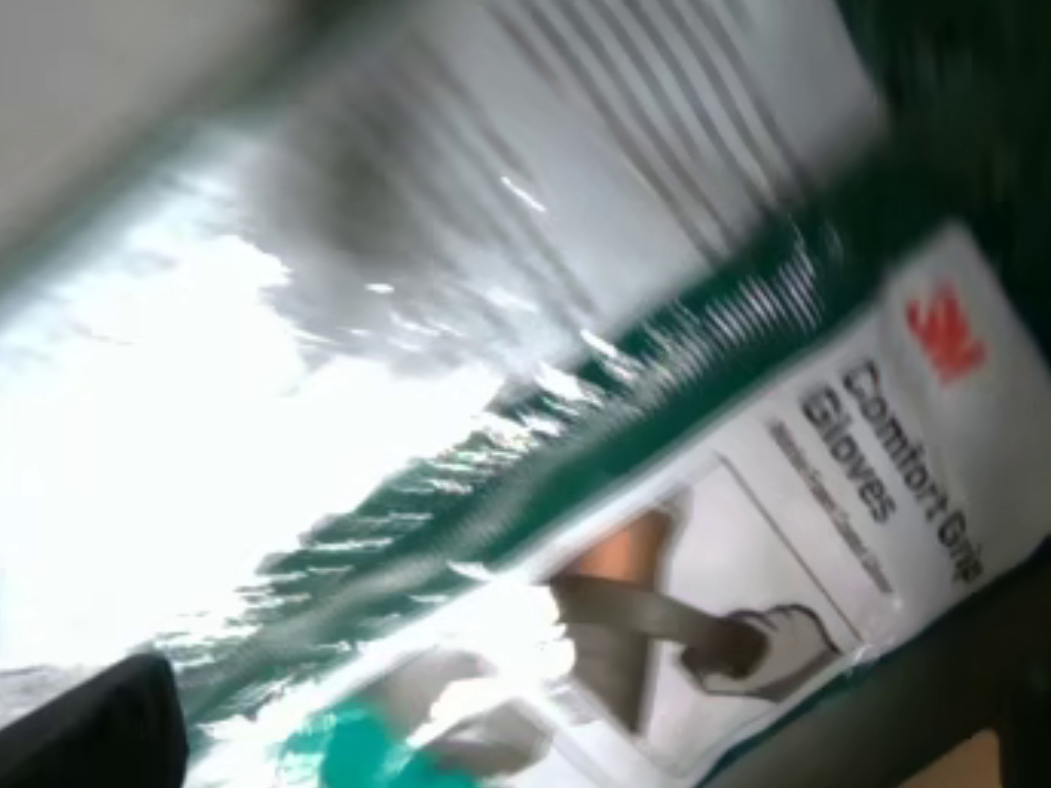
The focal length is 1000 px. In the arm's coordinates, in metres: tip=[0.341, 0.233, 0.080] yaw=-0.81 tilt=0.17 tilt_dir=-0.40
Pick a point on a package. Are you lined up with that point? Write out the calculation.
Package: pixel (591, 346)
Where the gripper would land: (525, 453)
Error right in the image ≈ 0.009 m
Error up in the image ≈ 0.017 m
Image right, in the arm's axes = (cos(yaw), sin(yaw)) = (cos(-0.81), sin(-0.81)) = (0.689, -0.724)
Image up, in the arm's axes = (-sin(yaw), cos(yaw)) = (0.724, 0.689)
Move = error right * image right + error up * image up = 0.009 * (0.689, -0.724) + 0.017 * (0.724, 0.689) = (0.019, 0.005) m
Target = tip + move = (0.341, 0.233) + (0.019, 0.005) = (0.360, 0.238) m
Distance to move = sqrt(0.019^2 + 0.005^2) = 0.01965 m
Lined up (within 0.02 m)? 0.01965 < 0.02, so yes
